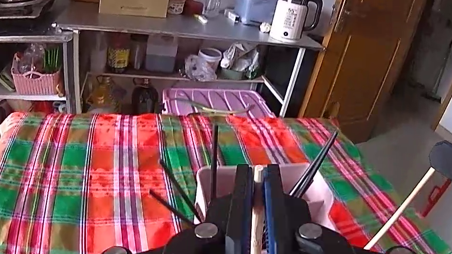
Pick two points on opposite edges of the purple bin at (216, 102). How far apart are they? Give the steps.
Real size ~ 54.5 cm
Edges: (162, 99), (266, 104)
Size in the image = sqrt((266 - 162)**2 + (104 - 99)**2) = 104 px
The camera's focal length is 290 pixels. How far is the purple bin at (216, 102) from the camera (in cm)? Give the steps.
Distance from the camera = focal length * real size / size in the image = 290 * 54.5 / 104 = 152.0 cm
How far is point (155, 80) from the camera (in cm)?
153.0
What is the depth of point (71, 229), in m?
0.31
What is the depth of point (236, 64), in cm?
162.6
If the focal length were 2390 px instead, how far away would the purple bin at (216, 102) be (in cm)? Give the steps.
Distance from the camera = focal length * real size / size in the image = 2390 * 54.5 / 104 = 1252.5 cm
